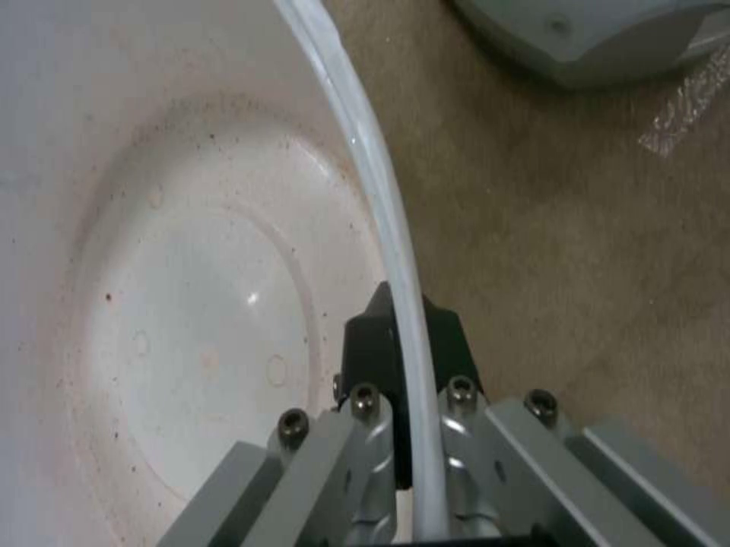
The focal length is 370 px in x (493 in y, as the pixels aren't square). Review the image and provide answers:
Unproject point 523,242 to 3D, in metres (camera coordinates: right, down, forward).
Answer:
(0.264, -0.041, 0.616)

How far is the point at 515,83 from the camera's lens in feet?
2.02

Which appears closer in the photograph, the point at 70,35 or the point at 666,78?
the point at 70,35

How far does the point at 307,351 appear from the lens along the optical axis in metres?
0.20

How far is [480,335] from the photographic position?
643 mm

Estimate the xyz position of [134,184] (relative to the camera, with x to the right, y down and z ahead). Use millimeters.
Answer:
(-131, -39, 210)

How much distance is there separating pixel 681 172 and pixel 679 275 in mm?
113

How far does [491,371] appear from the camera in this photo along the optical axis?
2.093ft

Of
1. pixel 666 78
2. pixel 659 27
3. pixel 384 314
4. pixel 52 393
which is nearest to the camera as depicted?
pixel 384 314

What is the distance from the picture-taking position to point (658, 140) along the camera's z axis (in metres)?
0.55

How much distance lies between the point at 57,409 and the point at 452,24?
67.3 centimetres

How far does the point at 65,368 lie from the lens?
211 millimetres

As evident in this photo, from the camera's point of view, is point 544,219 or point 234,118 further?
point 544,219

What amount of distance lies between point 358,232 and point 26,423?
196mm

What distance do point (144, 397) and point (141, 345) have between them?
23 millimetres

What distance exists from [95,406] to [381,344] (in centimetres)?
19.2

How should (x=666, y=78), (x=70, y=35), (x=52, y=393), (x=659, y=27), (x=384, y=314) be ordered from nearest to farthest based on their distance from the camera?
(x=384, y=314)
(x=70, y=35)
(x=52, y=393)
(x=659, y=27)
(x=666, y=78)

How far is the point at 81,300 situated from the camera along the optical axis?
21.4 centimetres

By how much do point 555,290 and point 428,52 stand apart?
380 mm

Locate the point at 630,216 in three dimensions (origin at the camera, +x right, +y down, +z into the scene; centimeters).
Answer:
(40.7, -6.8, 56.4)

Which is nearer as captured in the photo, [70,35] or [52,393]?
[70,35]

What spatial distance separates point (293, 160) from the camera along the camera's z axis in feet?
0.64

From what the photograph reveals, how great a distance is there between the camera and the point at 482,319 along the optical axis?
25.21 inches
